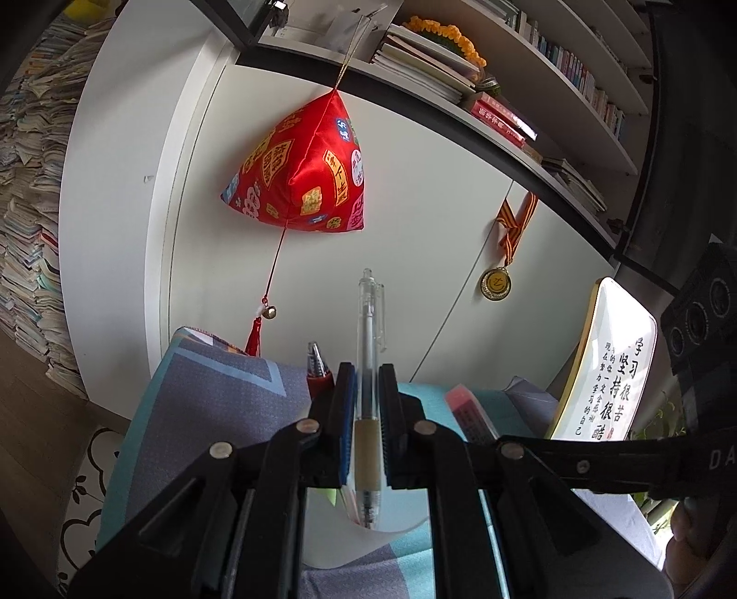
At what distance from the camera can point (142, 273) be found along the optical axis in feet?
1.07

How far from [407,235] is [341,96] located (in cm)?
24.6

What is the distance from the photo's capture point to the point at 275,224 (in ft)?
1.09

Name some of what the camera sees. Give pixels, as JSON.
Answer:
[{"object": "clear pen", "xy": [367, 368]}]

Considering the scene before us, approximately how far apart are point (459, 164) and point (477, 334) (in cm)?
35.7

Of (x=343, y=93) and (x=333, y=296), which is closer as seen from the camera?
(x=343, y=93)

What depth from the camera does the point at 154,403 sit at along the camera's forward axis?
0.15 m

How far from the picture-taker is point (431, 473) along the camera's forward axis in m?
0.06

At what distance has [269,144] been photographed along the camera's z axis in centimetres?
26.0

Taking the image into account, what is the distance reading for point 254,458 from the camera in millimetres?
67

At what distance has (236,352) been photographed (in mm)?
254

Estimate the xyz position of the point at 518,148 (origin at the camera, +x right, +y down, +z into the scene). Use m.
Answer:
(0.285, -0.294, 0.431)

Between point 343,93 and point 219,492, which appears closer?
point 219,492

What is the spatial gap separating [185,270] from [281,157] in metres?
0.29

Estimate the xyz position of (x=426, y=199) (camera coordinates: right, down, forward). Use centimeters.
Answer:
(9.1, -16.3, 42.8)

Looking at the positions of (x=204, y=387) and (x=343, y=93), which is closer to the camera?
(x=204, y=387)

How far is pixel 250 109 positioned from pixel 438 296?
45.2 cm

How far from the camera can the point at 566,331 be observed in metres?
0.67
